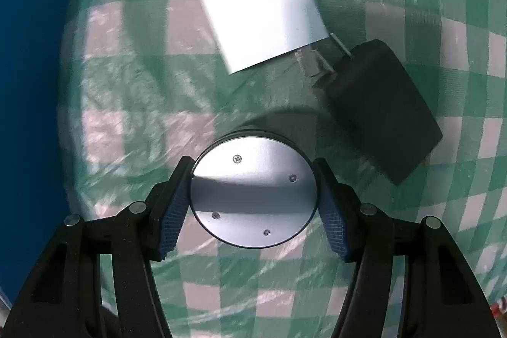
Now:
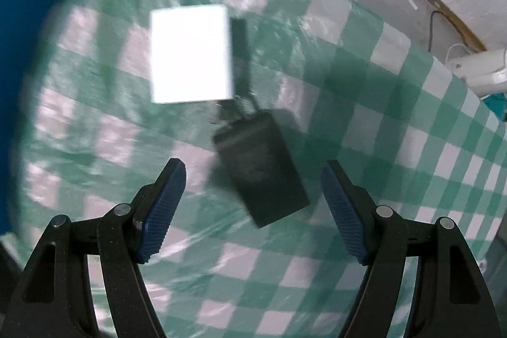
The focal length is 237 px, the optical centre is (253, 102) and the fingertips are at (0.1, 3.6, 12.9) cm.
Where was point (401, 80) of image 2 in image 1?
out of view
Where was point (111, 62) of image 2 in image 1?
[156, 50]
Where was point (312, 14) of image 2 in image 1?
out of view
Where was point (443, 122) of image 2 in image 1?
out of view
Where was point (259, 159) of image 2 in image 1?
[384, 100]
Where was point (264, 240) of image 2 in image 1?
[391, 198]
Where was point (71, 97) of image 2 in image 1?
[119, 108]
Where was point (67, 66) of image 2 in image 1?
[103, 75]
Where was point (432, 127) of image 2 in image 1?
out of view
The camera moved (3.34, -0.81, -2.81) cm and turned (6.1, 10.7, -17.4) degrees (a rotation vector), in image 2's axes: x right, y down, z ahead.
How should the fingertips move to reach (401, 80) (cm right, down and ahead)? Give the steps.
In image 1: out of view, so can't triangulate
Depth ~ 16.3 cm
Right of the camera ~ 11.8 cm
Down from the camera ~ -1.7 cm
Offset = (right, down, depth) - fingertips = (11.8, -1.7, 16.3) - (0.1, 3.6, 12.9) = (11.7, -5.3, 3.4) cm
Between the fingers? no
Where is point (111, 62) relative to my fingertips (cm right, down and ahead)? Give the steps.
In image 1: (156, 50)
Lens distortion: large, but it mostly cancels out here
Corrected for the turn = (156, 50) rotated by (-6.1, -10.7, 17.4) degrees = (122, 37)
Shift in y = 37 - 62 = -25 px
Pixels from centre = 37 - 102 = -65 px
Depth = (focal length * move down - pixels from centre * move ahead) / shift = (237 * (-0.81) - (-65) * (-2.81)) / (-25) = (-191.97 - 182.65) / (-25) = -374.62 / (-25) = 15.0 cm
Right of the camera ~ -10.4 cm
Down from the camera ~ -2.9 cm
Offset = (right, down, depth) - fingertips = (-10.4, -2.9, 15.0) - (0.1, 3.6, 12.9) = (-10.5, -6.5, 2.1) cm
Between the fingers? no
